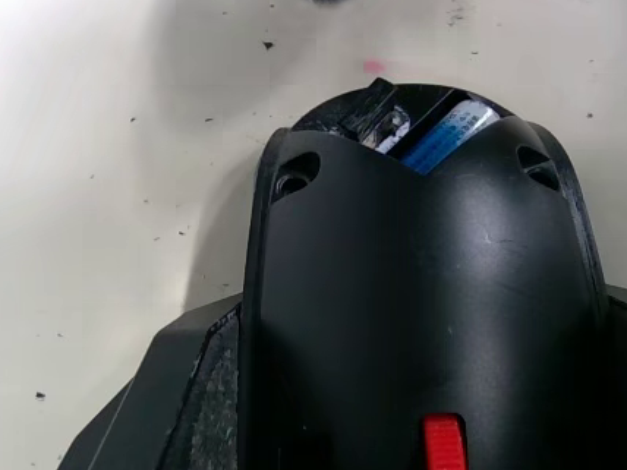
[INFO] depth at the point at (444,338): 7.8 centimeters
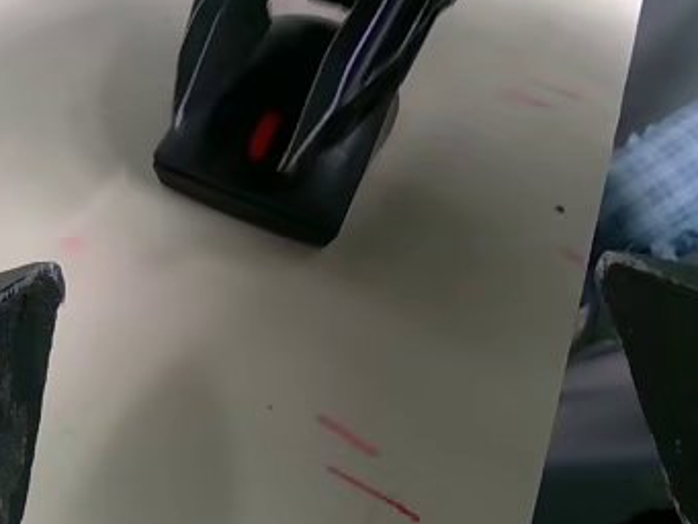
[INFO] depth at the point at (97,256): 20.7 centimeters
